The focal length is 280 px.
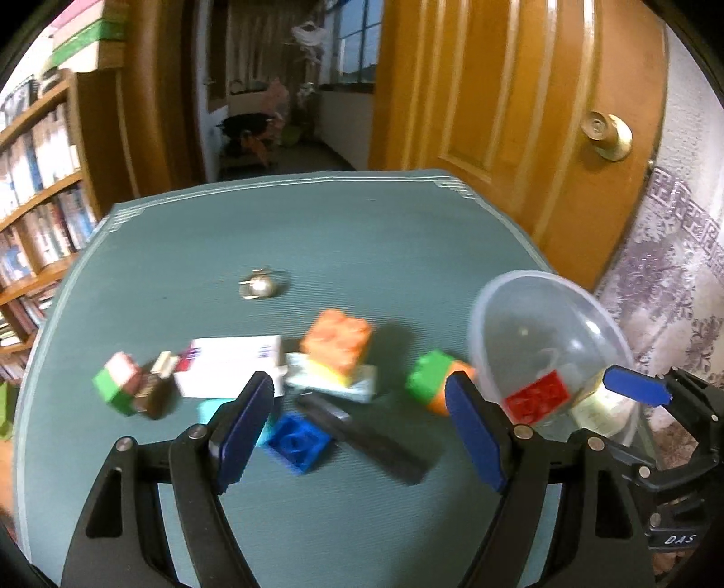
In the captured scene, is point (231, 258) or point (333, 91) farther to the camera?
point (333, 91)

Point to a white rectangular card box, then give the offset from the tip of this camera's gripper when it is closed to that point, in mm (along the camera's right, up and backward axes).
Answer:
(231, 364), offset (-88, -9, -46)

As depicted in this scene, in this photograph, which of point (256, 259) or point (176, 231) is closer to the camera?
point (256, 259)

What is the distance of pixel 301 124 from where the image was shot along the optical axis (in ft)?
11.198

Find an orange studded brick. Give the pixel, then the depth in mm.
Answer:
(337,341), 164 mm

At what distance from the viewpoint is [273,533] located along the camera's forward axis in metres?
0.128

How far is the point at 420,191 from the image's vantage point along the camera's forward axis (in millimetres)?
479

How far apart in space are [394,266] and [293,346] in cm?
15.2

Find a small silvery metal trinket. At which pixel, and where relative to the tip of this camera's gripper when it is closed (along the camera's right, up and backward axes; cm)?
(259,285), offset (-9.3, 5.0, -12.2)

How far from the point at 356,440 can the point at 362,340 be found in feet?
0.213

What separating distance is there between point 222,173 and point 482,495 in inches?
118.83

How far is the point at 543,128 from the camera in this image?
1.064 feet

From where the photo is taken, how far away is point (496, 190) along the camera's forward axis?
48.3cm

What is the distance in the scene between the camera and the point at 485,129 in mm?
449

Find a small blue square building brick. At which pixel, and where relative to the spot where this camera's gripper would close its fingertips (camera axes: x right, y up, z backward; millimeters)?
(296,445), offset (-39, -58, -28)

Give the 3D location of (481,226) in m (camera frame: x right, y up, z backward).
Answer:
(0.202, 0.122, -0.411)

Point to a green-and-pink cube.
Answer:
[117,382]

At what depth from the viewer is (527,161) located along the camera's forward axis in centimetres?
38.6

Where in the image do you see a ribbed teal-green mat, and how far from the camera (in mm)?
(316, 235), 348 mm

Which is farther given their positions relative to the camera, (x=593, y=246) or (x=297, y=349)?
(x=593, y=246)

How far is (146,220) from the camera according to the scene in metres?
0.363

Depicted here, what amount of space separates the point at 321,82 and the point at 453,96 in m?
3.733

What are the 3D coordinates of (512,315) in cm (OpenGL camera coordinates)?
(16.7, -1.5, -26.5)
